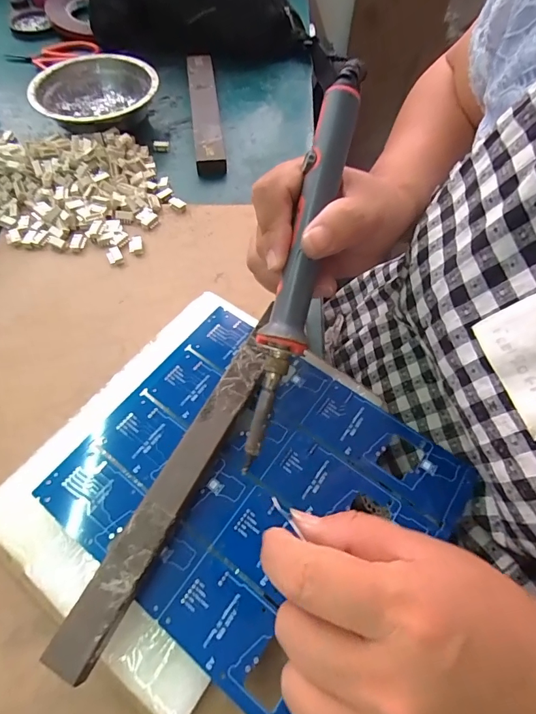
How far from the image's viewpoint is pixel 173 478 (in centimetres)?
21.8

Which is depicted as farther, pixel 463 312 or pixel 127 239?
pixel 127 239

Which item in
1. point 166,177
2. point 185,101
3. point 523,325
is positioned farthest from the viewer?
point 185,101

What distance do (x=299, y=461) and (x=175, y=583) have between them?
9.0 centimetres

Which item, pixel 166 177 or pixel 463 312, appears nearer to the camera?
pixel 463 312

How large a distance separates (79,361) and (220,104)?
0.347 meters

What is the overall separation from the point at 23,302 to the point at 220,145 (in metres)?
0.243

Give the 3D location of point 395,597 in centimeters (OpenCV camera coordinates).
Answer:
(4.2, 7.9, 14.0)

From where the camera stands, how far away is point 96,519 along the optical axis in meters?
0.222

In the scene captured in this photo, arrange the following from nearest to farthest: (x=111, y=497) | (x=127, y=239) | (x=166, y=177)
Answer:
(x=111, y=497), (x=127, y=239), (x=166, y=177)

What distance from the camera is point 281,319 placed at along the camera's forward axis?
20.8 cm

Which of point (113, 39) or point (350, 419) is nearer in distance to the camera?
point (350, 419)

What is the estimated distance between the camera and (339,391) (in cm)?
26.4

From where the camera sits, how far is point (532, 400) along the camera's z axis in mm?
179

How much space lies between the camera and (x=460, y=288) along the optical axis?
20.5 cm

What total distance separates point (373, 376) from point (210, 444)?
0.143m

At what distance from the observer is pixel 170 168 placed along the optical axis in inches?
15.92

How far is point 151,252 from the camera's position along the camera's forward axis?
0.348 meters

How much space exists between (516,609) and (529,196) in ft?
0.548

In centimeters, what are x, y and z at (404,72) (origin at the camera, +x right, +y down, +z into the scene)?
(25.4, -53.6, 75.0)

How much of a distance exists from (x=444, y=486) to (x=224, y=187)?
0.326 m

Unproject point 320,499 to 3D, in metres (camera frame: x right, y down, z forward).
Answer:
(0.029, 0.078, 0.231)

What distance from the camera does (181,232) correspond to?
1.178 ft
